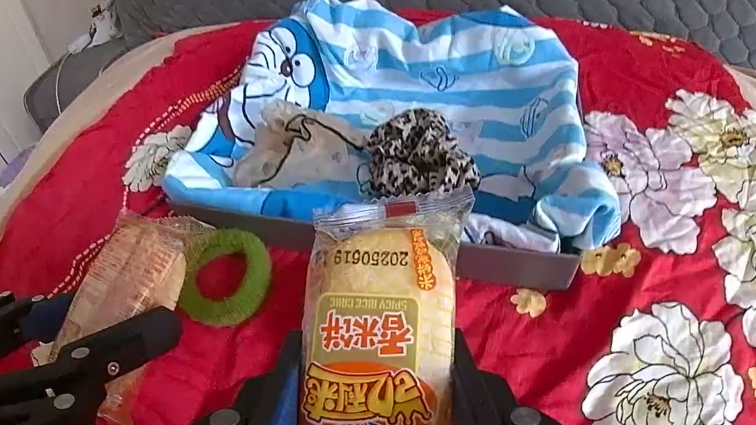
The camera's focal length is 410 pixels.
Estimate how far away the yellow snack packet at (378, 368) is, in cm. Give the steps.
True size ≈ 3.7 cm
Edge pixels: (303, 367), (451, 369)
Apparent size = √((451 - 303)² + (369 - 367)²) = 148 px
Distance from the camera = focal length × true size / apparent size = 410 × 3.7 / 148 = 10.2 cm
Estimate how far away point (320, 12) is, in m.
0.352
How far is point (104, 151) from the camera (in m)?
0.375
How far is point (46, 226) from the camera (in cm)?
32.8
